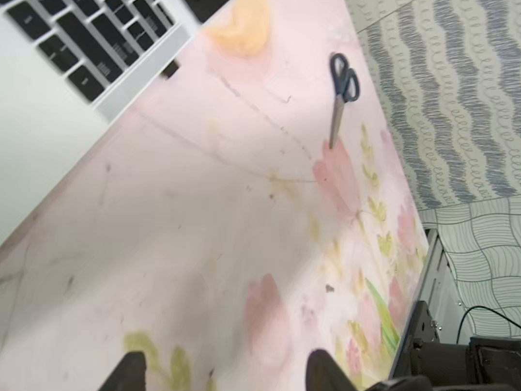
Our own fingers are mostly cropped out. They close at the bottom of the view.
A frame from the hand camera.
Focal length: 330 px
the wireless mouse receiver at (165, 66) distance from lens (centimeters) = 22.8
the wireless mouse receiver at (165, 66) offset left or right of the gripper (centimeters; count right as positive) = -4.2
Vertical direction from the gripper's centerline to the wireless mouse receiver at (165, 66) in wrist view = up
